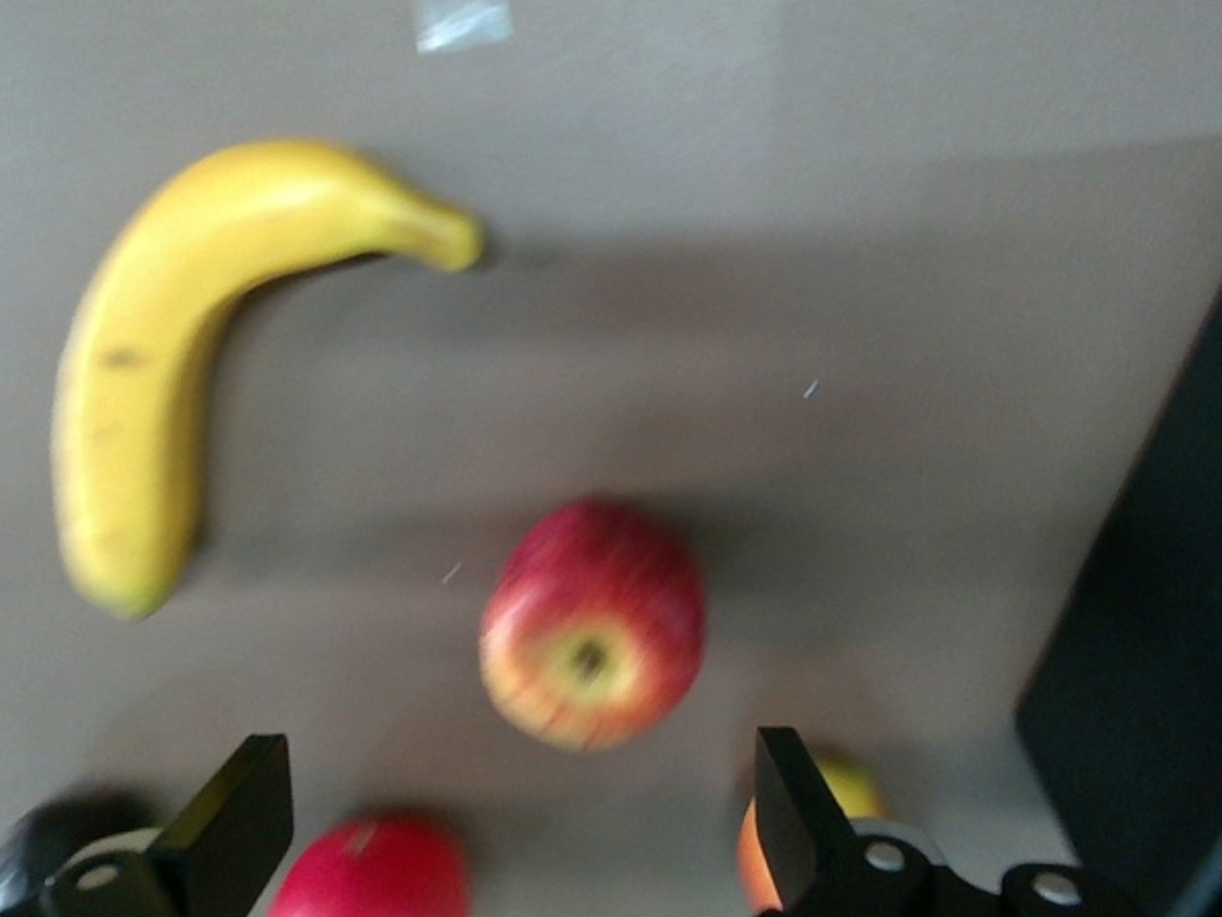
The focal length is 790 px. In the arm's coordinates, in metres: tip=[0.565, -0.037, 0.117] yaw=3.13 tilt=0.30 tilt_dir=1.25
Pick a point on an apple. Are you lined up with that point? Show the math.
Apple: pixel (592, 649)
Spot straight below the gripper: (565, 570)
Gap right in the picture ≈ 0.008 m
Gap up in the picture ≈ -0.020 m
Picture right, in the arm's axes = (cos(yaw), sin(yaw)) = (cos(3.13), sin(3.13)) = (-1.000, 0.012)
Picture up, in the arm's axes = (-sin(yaw), cos(yaw)) = (-0.012, -1.000)
Move = gap right · picture right + gap up · picture up = 0.008 · (-1.000, 0.012) + (-0.020) · (-0.012, -1.000) = (-0.008, 0.020) m
Goal = tip + move = (0.565, -0.037) + (-0.008, 0.020) = (0.557, -0.017) m
Distance to move = √((-0.008)² + 0.020²) = 0.022 m
Lined up (within 0.02 m)? 0.022 ≥ 0.02, so no
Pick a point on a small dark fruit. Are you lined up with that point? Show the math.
Small dark fruit: pixel (55, 838)
Spot straight below the gripper: (565, 570)
Gap right in the picture ≈ -0.208 m
Gap up in the picture ≈ -0.137 m
Picture right, in the arm's axes = (cos(yaw), sin(yaw)) = (cos(3.13), sin(3.13)) = (-1.000, 0.012)
Picture up, in the arm's axes = (-sin(yaw), cos(yaw)) = (-0.012, -1.000)
Move = gap right · picture right + gap up · picture up = -0.208 · (-1.000, 0.012) + (-0.137) · (-0.012, -1.000) = (0.210, 0.135) m
Goal = tip + move = (0.565, -0.037) + (0.210, 0.135) = (0.775, 0.098) m
Distance to move = √(0.210² + 0.135²) = 0.250 m
Lined up (within 0.02 m)? 0.250 ≥ 0.02, so no
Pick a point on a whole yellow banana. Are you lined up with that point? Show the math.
Whole yellow banana: pixel (165, 340)
Spot straight below the gripper: (565, 570)
Gap right in the picture ≈ -0.120 m
Gap up in the picture ≈ 0.065 m
Picture right, in the arm's axes = (cos(yaw), sin(yaw)) = (cos(3.13), sin(3.13)) = (-1.000, 0.012)
Picture up, in the arm's axes = (-sin(yaw), cos(yaw)) = (-0.012, -1.000)
Move = gap right · picture right + gap up · picture up = -0.120 · (-1.000, 0.012) + 0.065 · (-0.012, -1.000) = (0.119, -0.066) m
Goal = tip + move = (0.565, -0.037) + (0.119, -0.066) = (0.684, -0.103) m
Distance to move = √(0.119² + (-0.066)²) = 0.136 m
Lined up (within 0.02 m)? 0.136 ≥ 0.02, so no
